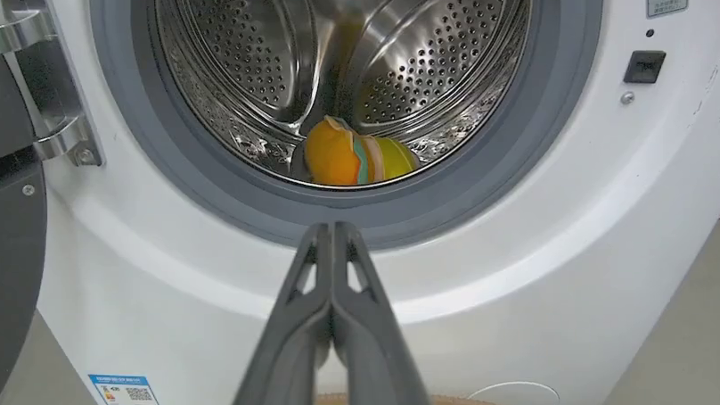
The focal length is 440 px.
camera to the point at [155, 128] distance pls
34.6cm
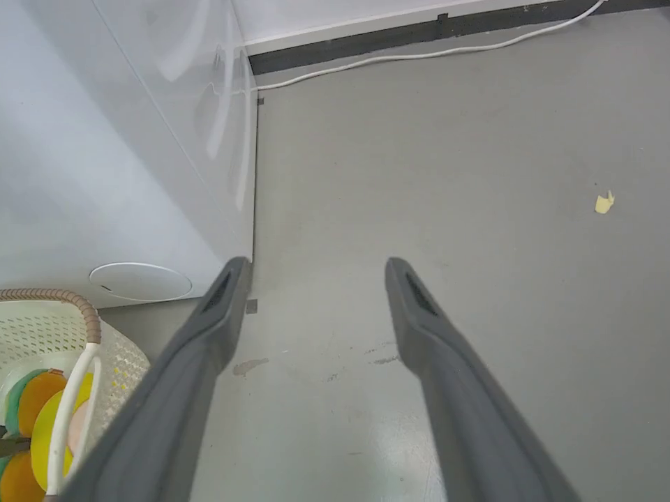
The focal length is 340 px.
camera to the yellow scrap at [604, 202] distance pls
53.6cm
